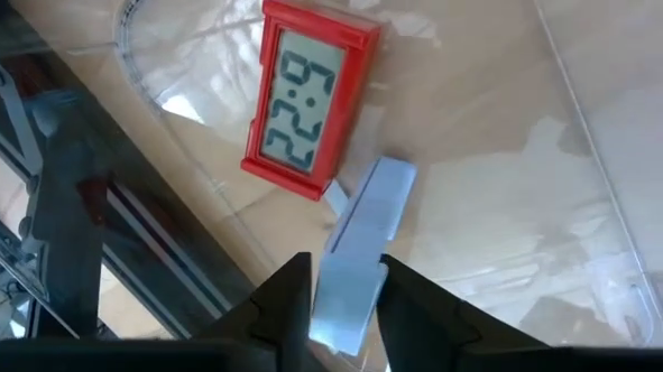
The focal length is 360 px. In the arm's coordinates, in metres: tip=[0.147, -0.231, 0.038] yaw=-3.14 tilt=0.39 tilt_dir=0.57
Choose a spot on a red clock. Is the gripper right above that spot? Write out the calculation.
Red clock: pixel (320, 40)
Spot straight below the gripper: (341, 268)
Offset right in the picture ≈ -0.019 m
Offset up in the picture ≈ 0.058 m
Picture right, in the arm's axes = (cos(yaw), sin(yaw)) = (cos(-3.14), sin(-3.14)) = (-1.000, -0.002)
Picture up, in the arm's axes = (-sin(yaw), cos(yaw)) = (0.002, -1.000)
Move = offset right * picture right + offset up * picture up = -0.019 * (-1.000, -0.002) + 0.058 * (0.002, -1.000) = (0.019, -0.058) m
New position = tip + move = (0.147, -0.231) + (0.019, -0.058) = (0.166, -0.289) m
Distance to move = sqrt(0.019^2 + (-0.058)^2) = 0.061 m
Lined up (within 0.02 m)? 0.061 >= 0.02, so no
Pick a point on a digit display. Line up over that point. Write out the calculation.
Digit display: pixel (307, 67)
Spot straight below the gripper: (341, 268)
Offset right in the picture ≈ -0.023 m
Offset up in the picture ≈ 0.049 m
Picture right, in the arm's axes = (cos(yaw), sin(yaw)) = (cos(-3.14), sin(-3.14)) = (-1.000, -0.002)
Picture up, in the arm's axes = (-sin(yaw), cos(yaw)) = (0.002, -1.000)
Move = offset right * picture right + offset up * picture up = -0.023 * (-1.000, -0.002) + 0.049 * (0.002, -1.000) = (0.023, -0.049) m
New position = tip + move = (0.147, -0.231) + (0.023, -0.049) = (0.170, -0.280) m
Distance to move = sqrt(0.023^2 + (-0.049)^2) = 0.054 m
Lined up before moving (within 0.02 m)? 0.054 >= 0.02, so no
